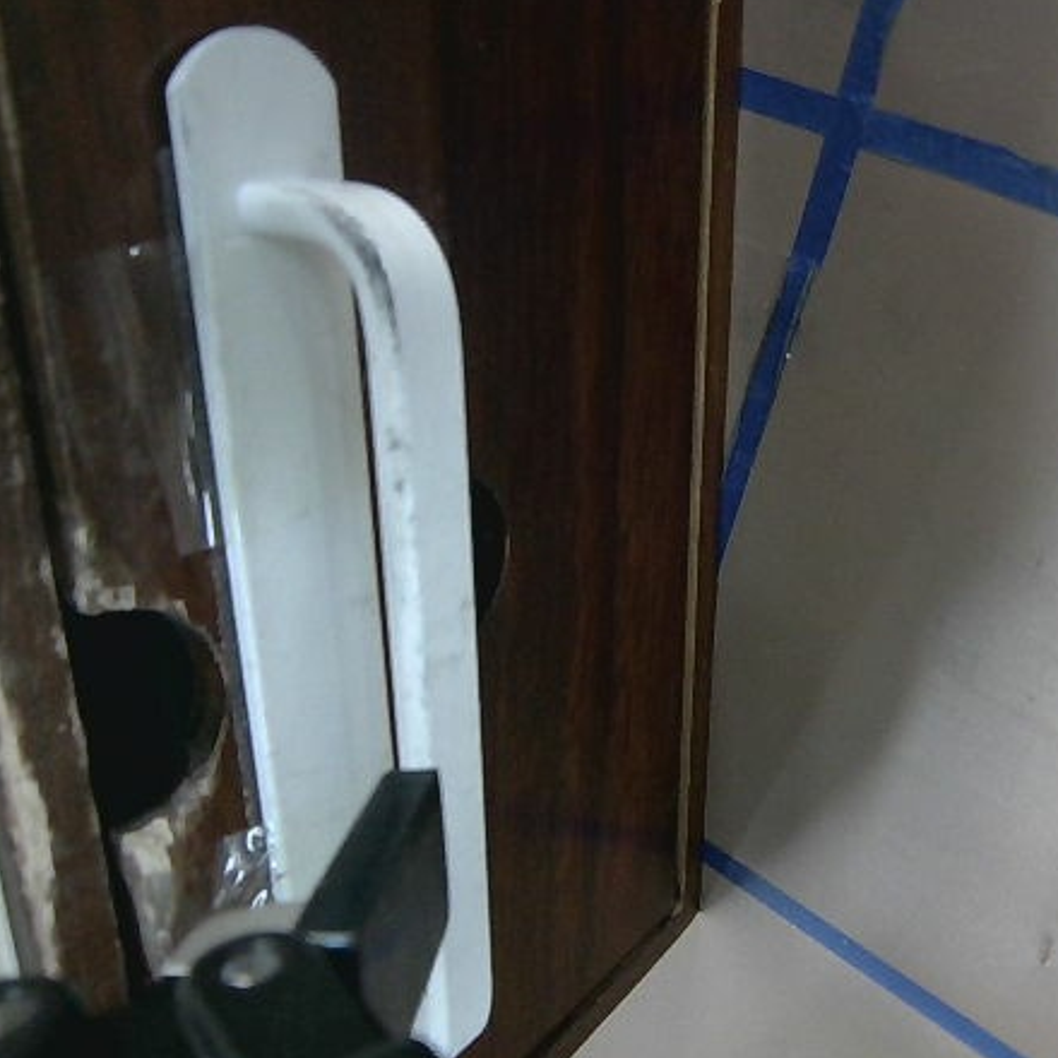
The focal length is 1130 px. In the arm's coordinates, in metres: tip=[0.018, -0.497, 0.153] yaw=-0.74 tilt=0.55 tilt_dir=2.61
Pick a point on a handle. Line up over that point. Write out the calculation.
Handle: at (277, 229)
Going straight down, the gripper lands at: (1056, 511)
Error right in the picture ≈ -0.076 m
Error up in the picture ≈ 0.077 m
Picture right, in the arm's axes = (cos(yaw), sin(yaw)) = (cos(-0.74), sin(-0.74)) = (0.738, -0.674)
Picture up, in the arm's axes = (-sin(yaw), cos(yaw)) = (0.674, 0.738)
Move = error right * picture right + error up * picture up = -0.076 * (0.738, -0.674) + 0.077 * (0.674, 0.738) = (-0.004, 0.108) m
Target = tip + move = (0.018, -0.497) + (-0.004, 0.108) = (0.014, -0.389) m
Length of the move = sqrt((-0.004)^2 + 0.108^2) = 0.108 m
Lined up to begin with (within 0.02 m)? 0.108 >= 0.02, so no
